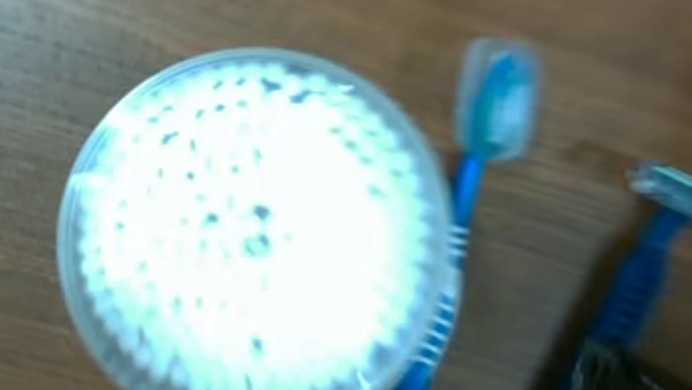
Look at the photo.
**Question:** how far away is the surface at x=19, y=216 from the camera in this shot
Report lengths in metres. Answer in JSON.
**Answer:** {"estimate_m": 0.205}

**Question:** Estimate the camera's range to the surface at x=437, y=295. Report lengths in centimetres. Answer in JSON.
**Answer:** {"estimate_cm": 14.6}

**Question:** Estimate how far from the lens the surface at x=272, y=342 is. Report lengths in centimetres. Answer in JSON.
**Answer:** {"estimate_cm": 14.3}

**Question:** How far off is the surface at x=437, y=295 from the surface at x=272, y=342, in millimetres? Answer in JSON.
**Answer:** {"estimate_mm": 36}

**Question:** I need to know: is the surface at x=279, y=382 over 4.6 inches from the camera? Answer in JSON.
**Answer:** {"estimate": true}

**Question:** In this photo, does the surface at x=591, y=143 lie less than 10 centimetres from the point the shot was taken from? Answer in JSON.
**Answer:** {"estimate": false}

